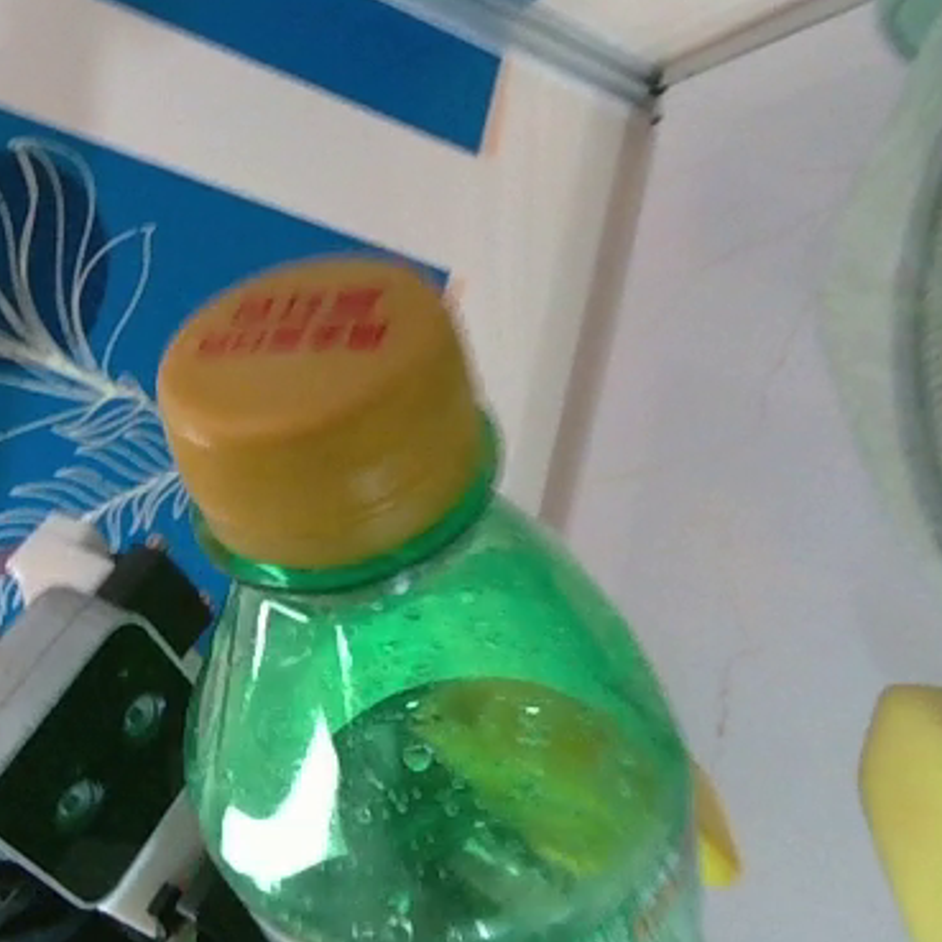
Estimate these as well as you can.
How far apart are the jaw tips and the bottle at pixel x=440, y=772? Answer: The straight-line distance between the gripper tips and the bottle at pixel x=440, y=772 is 1 centimetre.
